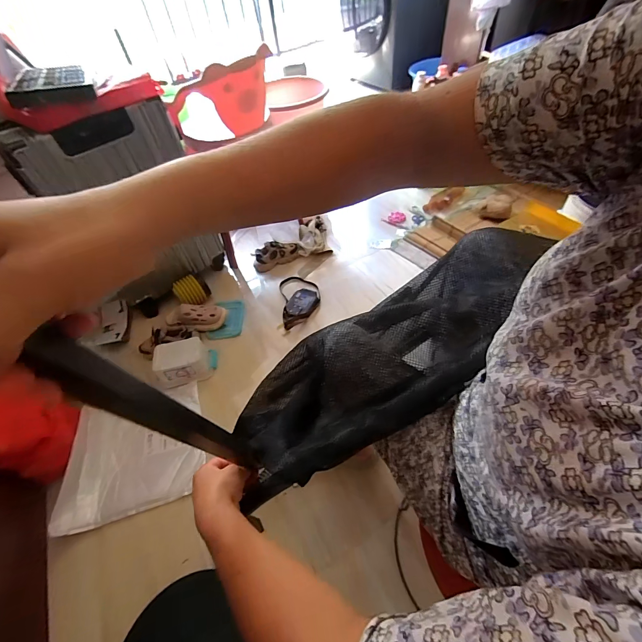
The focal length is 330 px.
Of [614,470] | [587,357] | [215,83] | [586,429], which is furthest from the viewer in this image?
[215,83]

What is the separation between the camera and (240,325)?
1.213 meters

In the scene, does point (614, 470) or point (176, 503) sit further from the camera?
point (176, 503)

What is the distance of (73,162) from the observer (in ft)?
2.864

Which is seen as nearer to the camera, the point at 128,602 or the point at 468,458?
the point at 468,458

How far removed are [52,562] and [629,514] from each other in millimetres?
1105

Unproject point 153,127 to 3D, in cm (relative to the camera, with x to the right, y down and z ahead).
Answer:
(-49.2, -56.9, 97.0)

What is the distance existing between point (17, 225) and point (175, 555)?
0.929 metres

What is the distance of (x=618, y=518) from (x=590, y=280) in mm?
150

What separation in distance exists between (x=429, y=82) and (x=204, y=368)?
1.994 metres

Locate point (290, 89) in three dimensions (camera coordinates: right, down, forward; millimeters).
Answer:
(-137, -1047, 1491)

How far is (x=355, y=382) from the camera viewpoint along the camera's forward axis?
1.586ft

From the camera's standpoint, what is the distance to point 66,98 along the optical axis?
2.524ft

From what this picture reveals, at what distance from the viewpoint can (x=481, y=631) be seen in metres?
0.152

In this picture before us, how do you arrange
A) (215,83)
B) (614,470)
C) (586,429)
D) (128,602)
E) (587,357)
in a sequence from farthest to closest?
(215,83) > (128,602) > (587,357) > (586,429) > (614,470)

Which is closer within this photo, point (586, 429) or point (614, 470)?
point (614, 470)

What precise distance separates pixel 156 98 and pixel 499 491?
1.171 metres

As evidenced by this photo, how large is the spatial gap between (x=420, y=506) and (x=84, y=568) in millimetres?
861

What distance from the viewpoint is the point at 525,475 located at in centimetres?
22.1

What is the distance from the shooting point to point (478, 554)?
1.256 ft

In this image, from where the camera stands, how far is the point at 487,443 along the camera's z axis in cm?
26.4

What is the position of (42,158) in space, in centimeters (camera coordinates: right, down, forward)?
(-69.5, -40.4, 82.2)

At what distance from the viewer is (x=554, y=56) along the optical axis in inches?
7.68
